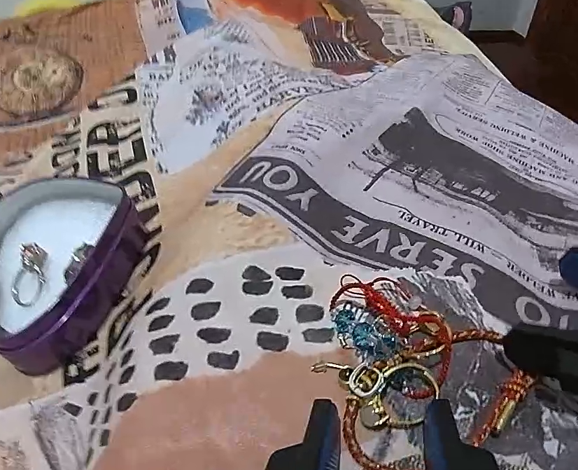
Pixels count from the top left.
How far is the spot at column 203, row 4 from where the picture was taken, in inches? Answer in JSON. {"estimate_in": 24.2}
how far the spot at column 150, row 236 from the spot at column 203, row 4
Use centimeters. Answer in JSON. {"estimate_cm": 53.9}
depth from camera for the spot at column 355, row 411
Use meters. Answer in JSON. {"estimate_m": 0.120}
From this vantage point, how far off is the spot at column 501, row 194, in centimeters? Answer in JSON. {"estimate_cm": 21.4}
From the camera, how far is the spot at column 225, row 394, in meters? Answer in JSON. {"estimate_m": 0.128}
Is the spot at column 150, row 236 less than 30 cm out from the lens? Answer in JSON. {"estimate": true}
